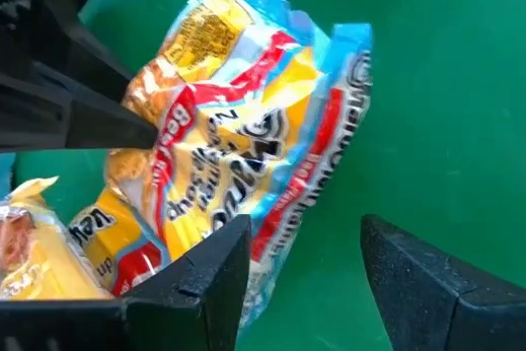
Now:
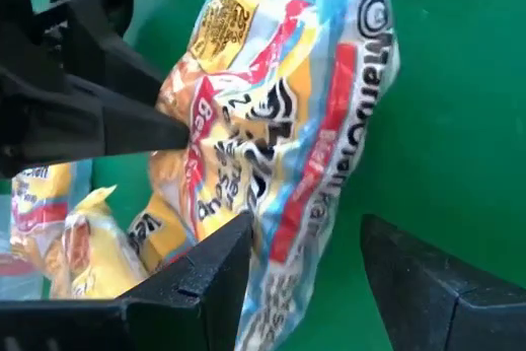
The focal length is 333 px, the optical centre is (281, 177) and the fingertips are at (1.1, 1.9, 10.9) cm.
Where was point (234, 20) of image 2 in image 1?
[218, 37]
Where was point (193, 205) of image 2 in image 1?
[159, 204]
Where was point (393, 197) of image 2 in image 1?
[347, 206]
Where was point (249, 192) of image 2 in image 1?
[228, 197]
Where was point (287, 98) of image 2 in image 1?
[281, 124]
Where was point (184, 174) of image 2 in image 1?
[151, 174]
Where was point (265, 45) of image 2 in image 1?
[248, 66]
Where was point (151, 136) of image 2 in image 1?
[119, 134]
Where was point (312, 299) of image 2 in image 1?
[273, 293]
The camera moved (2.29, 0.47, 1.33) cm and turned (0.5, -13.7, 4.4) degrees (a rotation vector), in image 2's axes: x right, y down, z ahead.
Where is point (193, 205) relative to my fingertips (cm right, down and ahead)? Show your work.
In image 1: (159, 204)
Lens distortion: small
With the camera's turn undone = (159, 204) rotated by (-0.5, 13.7, -4.4) degrees = (246, 211)
Disparity in x = 246 - 193 = 53 px
Pixels from centre = 246 - 281 = -35 px
Depth = (focal length · move right - pixels from centre · move ahead) / disparity = (333 · 2.29 - (-35) · 1.33) / 53 = (762.57 - (-46.55)) / 53 = 809.12 / 53 = 15.3 cm
Right of the camera = (x - centre x) · depth / focal length = (193 - 281) · 15.3 / 333 = -4.0 cm
Down from the camera = (y - centre y) · depth / focal length = (205 - 177) · 15.3 / 333 = 1.3 cm
From the fingertips = (right, down, depth) - fingertips = (-4.0, 1.3, 15.3) - (1.1, 1.9, 10.9) = (-5.1, -0.6, 4.4) cm
Between the fingers? no
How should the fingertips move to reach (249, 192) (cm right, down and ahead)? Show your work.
In image 1: (228, 197)
Lens distortion: small
With the camera's turn undone = (228, 197) rotated by (-0.5, 13.7, -4.4) degrees = (310, 201)
Disparity in x = 310 - 249 = 61 px
Pixels from centre = 310 - 281 = 29 px
Depth = (focal length · move right - pixels from centre · move ahead) / disparity = (333 · 2.29 - 29 · 1.33) / 61 = (762.57 - 38.57) / 61 = 724 / 61 = 11.9 cm
Right of the camera = (x - centre x) · depth / focal length = (249 - 281) · 11.9 / 333 = -1.1 cm
Down from the camera = (y - centre y) · depth / focal length = (192 - 177) · 11.9 / 333 = 0.5 cm
From the fingertips = (right, down, depth) - fingertips = (-1.1, 0.5, 11.9) - (1.1, 1.9, 10.9) = (-2.2, -1.4, 1.0) cm
Between the fingers? maybe
